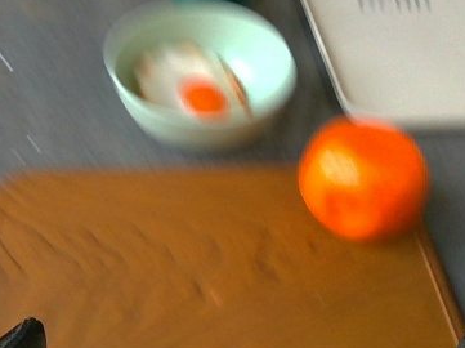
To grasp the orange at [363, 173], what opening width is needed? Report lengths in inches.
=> 2.9 inches.
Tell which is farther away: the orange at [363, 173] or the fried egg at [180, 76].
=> The fried egg.
